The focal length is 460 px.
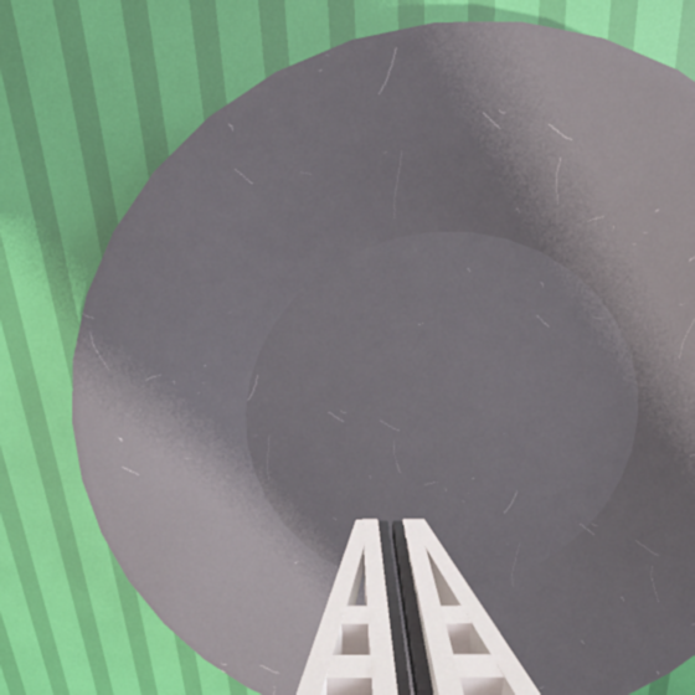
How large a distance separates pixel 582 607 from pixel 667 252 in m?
0.131

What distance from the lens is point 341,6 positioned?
13.2cm

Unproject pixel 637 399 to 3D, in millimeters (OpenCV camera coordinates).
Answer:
(99, 18, 156)

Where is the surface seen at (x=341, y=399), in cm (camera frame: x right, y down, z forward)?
(-0.2, 1.8, 15.9)

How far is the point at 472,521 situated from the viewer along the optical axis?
0.561ft

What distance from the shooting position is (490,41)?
114mm

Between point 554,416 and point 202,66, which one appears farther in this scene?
point 554,416

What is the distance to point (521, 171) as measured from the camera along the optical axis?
0.132m

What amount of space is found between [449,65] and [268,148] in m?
0.052

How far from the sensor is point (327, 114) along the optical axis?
0.123m

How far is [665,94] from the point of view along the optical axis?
116 millimetres

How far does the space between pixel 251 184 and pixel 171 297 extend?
0.138 feet

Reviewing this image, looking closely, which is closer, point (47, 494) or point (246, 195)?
point (246, 195)

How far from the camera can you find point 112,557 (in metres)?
0.185

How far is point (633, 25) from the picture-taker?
131 mm

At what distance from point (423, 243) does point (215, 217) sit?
0.210 feet

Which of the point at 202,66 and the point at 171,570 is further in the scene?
the point at 171,570

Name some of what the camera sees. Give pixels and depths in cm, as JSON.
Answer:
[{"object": "plate", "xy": [411, 351], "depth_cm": 15.4}]
